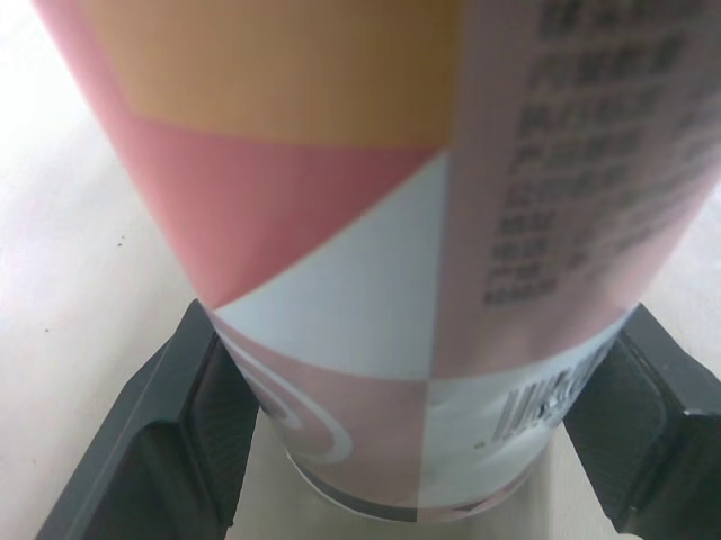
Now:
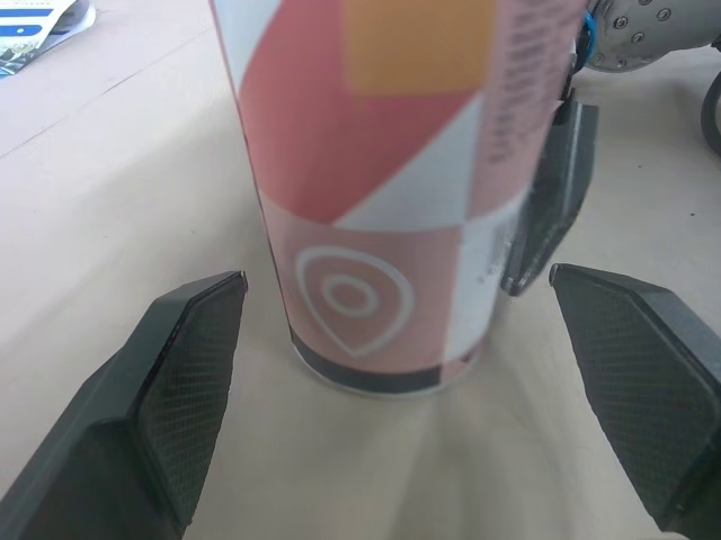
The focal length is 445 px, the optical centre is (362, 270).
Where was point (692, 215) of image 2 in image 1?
out of view
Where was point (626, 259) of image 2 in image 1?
out of view
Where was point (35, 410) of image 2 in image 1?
out of view
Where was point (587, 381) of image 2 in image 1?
on the gripper
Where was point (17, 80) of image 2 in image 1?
out of view
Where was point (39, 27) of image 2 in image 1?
out of view
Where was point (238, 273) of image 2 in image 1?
moved
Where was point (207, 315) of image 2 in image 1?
on the gripper
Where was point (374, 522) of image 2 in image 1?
out of view
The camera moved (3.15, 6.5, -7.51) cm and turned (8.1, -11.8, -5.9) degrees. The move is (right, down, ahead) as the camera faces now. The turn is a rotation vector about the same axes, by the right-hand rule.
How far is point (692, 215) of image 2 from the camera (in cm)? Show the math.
In image 1: out of view, so can't triangulate
Depth by eye ~ 15.7 cm
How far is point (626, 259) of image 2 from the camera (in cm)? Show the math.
In image 1: out of view, so can't triangulate
Depth by eye ~ 14.1 cm
